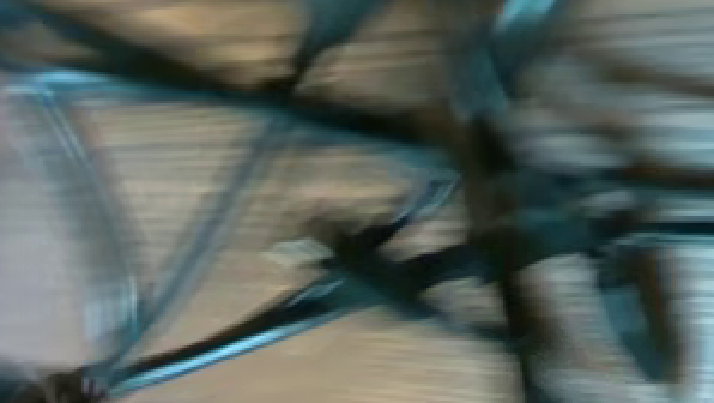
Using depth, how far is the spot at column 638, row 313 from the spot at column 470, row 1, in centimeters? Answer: 7.4 cm
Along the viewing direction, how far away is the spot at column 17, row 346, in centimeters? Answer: 27.6 cm
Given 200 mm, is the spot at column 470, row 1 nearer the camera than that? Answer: yep
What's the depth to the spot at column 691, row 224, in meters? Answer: 0.140 m
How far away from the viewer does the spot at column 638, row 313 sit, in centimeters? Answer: 15.7 cm
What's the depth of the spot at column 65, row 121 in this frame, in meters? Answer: 0.203 m
